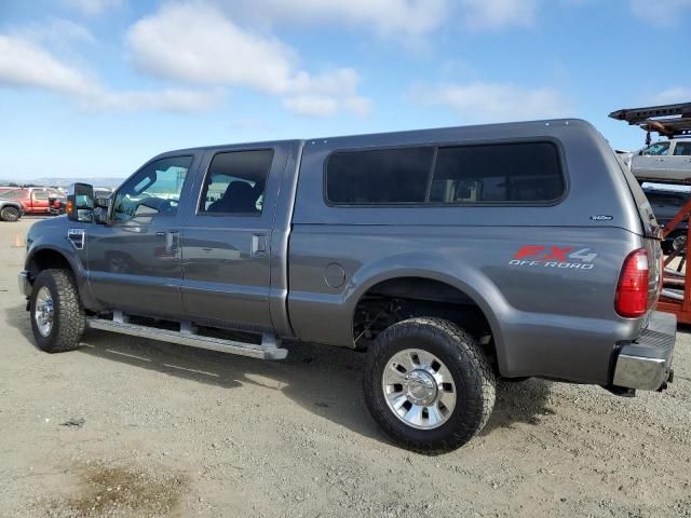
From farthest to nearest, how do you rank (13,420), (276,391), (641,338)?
(276,391) → (13,420) → (641,338)

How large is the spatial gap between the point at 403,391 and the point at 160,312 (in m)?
2.31

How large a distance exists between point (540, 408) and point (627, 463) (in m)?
0.86

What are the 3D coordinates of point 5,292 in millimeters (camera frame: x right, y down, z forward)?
(-5272, 528, 8320)

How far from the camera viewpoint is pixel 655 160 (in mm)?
13961

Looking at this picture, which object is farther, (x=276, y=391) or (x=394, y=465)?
(x=276, y=391)

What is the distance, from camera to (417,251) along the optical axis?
131 inches

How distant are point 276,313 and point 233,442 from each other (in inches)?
36.9

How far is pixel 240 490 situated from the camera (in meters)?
2.84

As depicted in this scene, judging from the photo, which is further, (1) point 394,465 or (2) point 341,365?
(2) point 341,365

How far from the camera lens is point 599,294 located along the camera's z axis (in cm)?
282

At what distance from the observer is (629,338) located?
285 cm

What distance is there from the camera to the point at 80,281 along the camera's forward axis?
16.5ft

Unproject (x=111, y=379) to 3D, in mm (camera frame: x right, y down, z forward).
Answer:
(-1966, 1013, 4508)

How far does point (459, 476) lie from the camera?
3.04m

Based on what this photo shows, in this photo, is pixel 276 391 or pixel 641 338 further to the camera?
pixel 276 391

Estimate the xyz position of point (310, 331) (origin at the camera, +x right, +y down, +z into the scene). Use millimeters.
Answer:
(-251, 522, 3836)

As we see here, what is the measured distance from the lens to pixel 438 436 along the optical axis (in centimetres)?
323

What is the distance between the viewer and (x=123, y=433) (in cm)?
346

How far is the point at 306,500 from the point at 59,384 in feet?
8.70

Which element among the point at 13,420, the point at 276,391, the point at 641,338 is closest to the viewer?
the point at 641,338

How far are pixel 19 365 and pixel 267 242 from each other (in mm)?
2776

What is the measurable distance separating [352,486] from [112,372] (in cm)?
273
